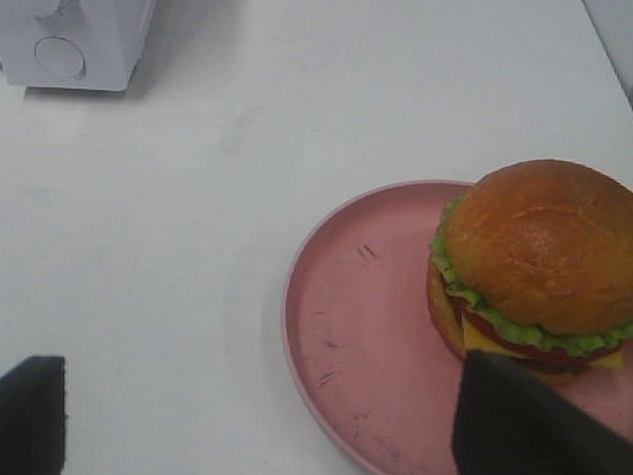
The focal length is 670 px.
- the pink plate located at (x=369, y=321) distance along gripper axis: 248 millimeters
- the burger located at (x=543, y=255) distance along gripper axis: 185 millimeters
- L/R of the pink plate located at (x=369, y=321) w.r.t. gripper: right
